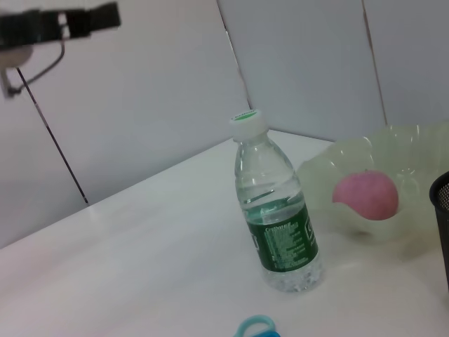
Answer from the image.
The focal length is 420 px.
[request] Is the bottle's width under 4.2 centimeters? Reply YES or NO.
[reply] NO
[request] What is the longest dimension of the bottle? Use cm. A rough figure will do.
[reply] I'd put the bottle at 18 centimeters.
